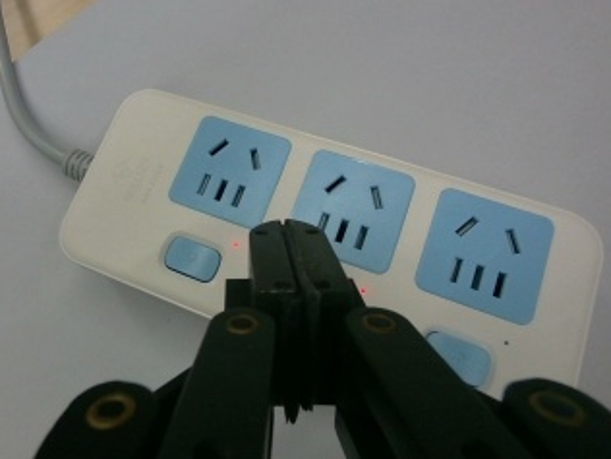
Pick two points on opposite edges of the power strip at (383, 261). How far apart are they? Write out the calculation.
True size ≈ 16.7 cm
Opposite edges: (88, 174), (588, 323)
Size in the image = √((588 − 88)² + (323 − 174)²) = 522 px
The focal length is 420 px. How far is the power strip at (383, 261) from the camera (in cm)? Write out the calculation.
Distance = focal length × true size / size in the image = 420 × 16.7 / 522 = 13.4 cm
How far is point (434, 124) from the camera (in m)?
0.174
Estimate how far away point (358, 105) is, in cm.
18.0
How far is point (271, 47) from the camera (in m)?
0.193
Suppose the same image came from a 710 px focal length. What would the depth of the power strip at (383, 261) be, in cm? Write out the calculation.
Distance = focal length × true size / size in the image = 710 × 16.7 / 522 = 22.7 cm
